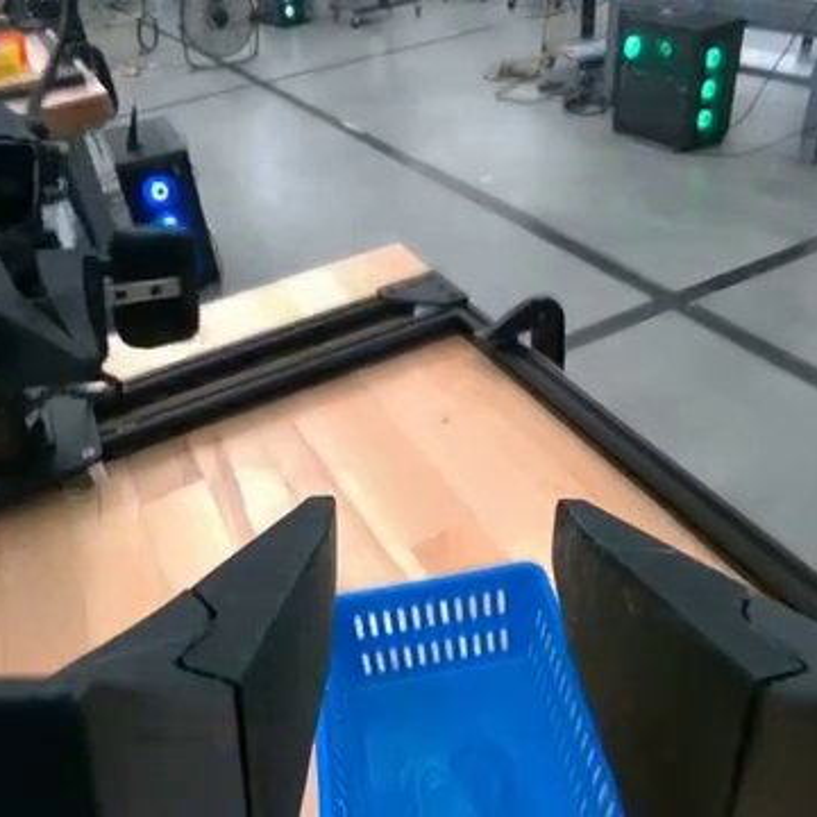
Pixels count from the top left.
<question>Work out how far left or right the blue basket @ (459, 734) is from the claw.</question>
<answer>right by 0.025 m</answer>
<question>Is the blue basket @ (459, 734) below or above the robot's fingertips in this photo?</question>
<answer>below</answer>
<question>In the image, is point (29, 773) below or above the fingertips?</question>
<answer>below</answer>
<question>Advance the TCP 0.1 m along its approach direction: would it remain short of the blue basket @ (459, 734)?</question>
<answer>yep</answer>
